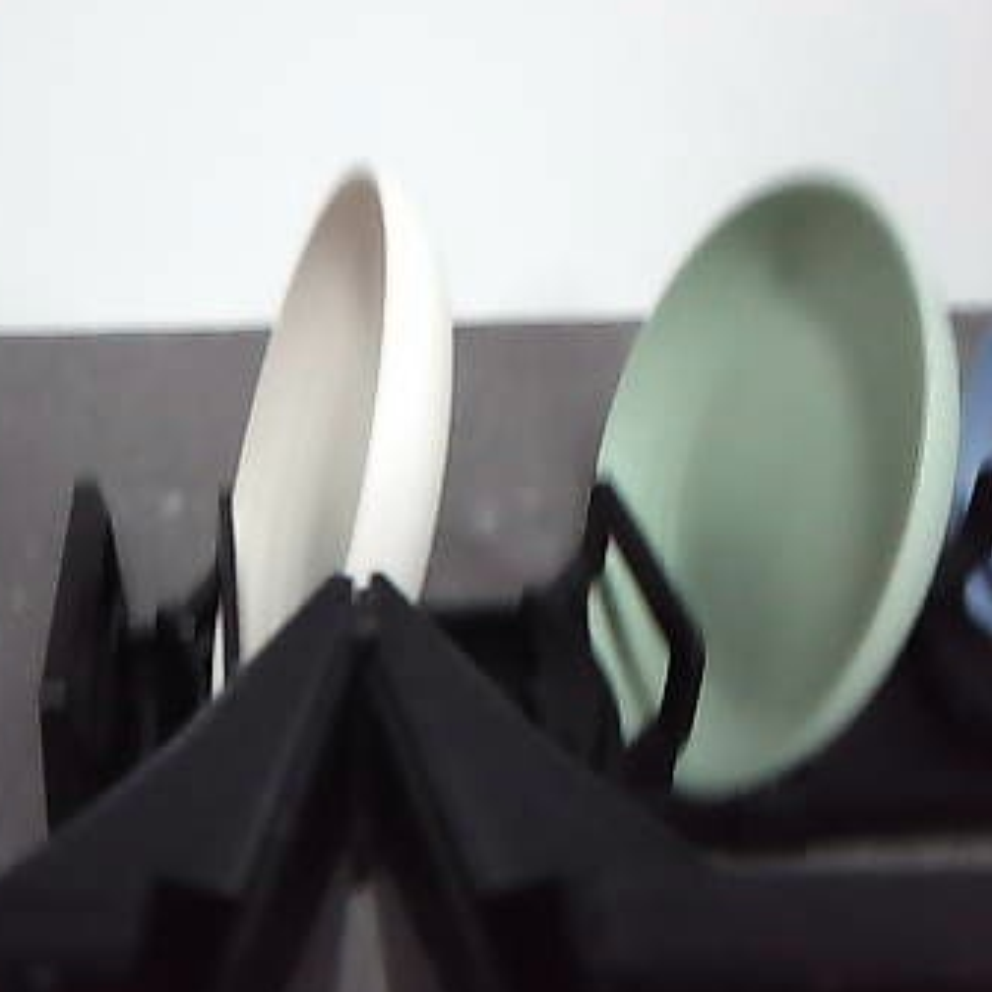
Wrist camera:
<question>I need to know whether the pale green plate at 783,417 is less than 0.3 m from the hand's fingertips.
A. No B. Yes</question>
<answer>A. No</answer>
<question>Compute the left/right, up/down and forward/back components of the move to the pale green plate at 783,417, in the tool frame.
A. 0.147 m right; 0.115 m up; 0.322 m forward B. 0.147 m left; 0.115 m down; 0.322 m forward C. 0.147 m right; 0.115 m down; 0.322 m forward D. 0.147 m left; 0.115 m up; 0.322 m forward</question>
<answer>C. 0.147 m right; 0.115 m down; 0.322 m forward</answer>
